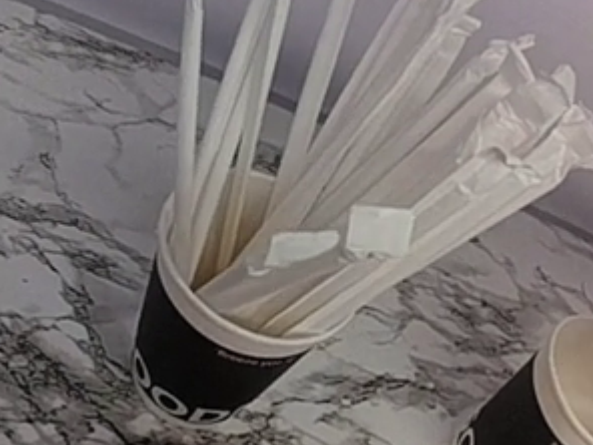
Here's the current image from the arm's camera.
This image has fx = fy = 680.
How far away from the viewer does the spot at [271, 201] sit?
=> 297 mm
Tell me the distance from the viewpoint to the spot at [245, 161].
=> 273 mm
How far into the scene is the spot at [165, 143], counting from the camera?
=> 455 mm
